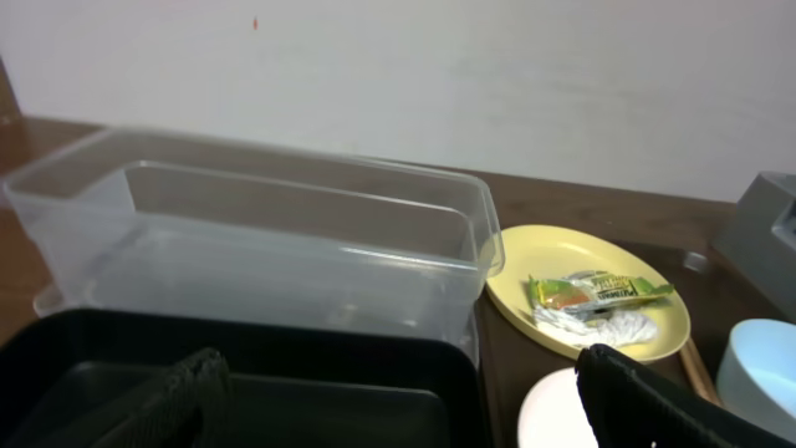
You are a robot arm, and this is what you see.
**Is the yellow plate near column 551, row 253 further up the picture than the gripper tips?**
Yes.

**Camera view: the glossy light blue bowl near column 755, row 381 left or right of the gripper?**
Right, that's it.

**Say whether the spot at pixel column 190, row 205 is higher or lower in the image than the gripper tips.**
The spot at pixel column 190, row 205 is higher in the image.

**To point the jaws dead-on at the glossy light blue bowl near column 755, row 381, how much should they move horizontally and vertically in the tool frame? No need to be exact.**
It's 23cm right and 13cm down.

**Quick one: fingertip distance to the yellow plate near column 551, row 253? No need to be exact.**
I'd put it at 37cm.

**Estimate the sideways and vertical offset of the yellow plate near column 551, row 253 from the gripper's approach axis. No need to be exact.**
Move 16cm right and 14cm down.

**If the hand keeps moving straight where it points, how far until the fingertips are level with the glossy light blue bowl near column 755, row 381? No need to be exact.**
12cm forward.

